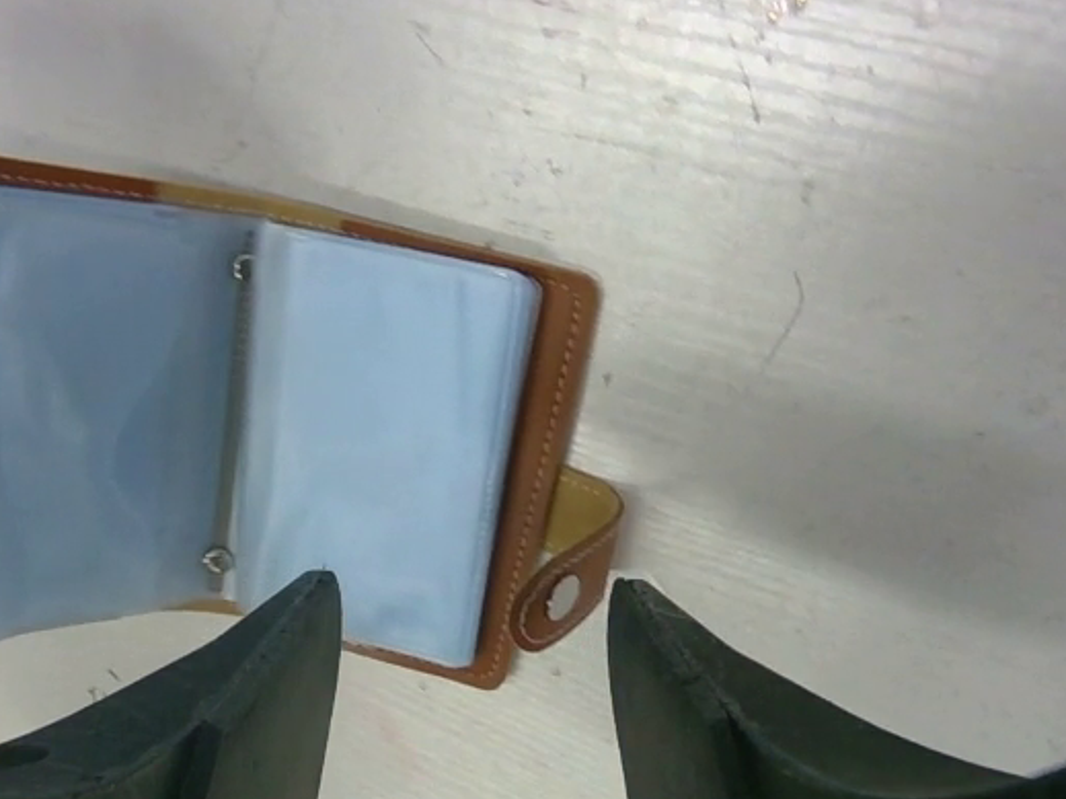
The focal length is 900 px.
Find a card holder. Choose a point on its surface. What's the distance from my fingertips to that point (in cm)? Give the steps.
Where the fingertips would meet: pixel (469, 593), depth ≈ 14.9 cm
Card holder: pixel (208, 452), depth ≈ 21.1 cm
Forward = object depth − fingertip depth = 21.1 − 14.9 = 6.2 cm
Right of the fingertips ≈ -6.3 cm
Down from the fingertips ≈ -2.5 cm
Distance = √(forward² + right² + down²) = √(6.2² + (-6.3)² + (-2.5)²) = 9.2 cm
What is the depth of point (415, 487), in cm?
20.4
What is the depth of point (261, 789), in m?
0.096
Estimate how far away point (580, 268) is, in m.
0.186
